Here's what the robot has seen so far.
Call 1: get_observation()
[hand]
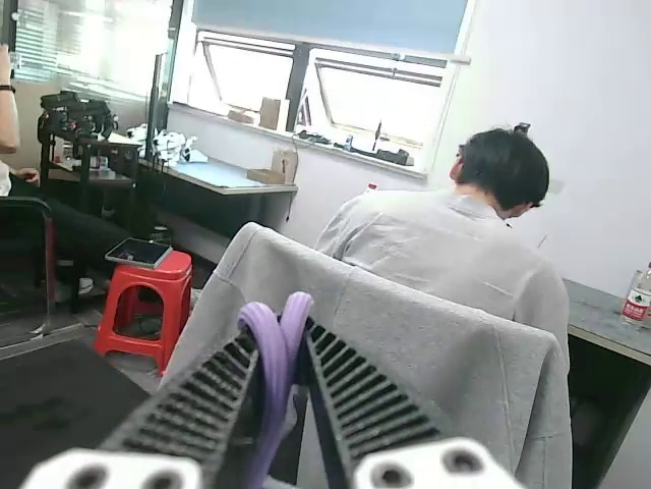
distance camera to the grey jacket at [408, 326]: 0.57m
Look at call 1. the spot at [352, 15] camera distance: 2.51m
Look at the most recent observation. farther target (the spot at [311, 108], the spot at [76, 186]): the spot at [311, 108]
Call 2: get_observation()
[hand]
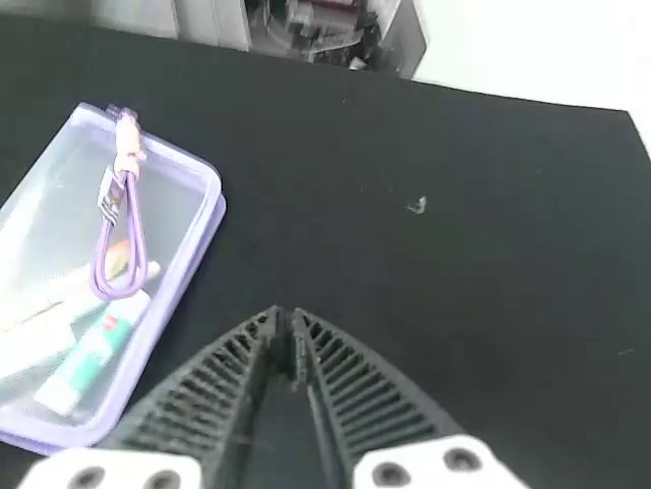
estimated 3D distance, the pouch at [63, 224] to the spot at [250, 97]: 0.20m
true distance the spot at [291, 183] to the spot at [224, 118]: 0.09m
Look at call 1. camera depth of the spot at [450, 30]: 2.26m
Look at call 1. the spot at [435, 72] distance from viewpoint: 2.38m
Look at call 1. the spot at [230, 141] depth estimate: 3.00m
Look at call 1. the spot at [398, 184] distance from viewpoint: 2.42m
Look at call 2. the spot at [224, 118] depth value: 0.41m
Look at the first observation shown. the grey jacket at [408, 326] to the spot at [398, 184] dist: 1.91m
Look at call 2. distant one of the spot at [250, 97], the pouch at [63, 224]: the spot at [250, 97]
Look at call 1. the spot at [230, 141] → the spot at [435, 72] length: 1.35m
